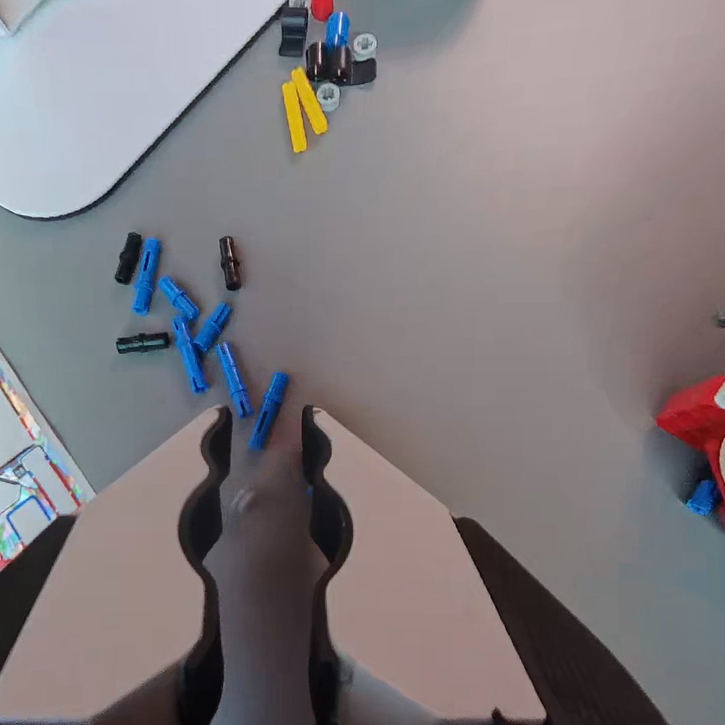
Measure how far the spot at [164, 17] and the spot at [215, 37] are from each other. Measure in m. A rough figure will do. 0.02
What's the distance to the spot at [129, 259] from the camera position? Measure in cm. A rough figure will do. 17
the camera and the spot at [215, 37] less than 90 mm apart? No.
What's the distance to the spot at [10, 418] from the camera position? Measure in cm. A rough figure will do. 16
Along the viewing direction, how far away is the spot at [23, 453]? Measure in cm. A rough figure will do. 15
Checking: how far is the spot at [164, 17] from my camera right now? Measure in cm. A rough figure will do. 20
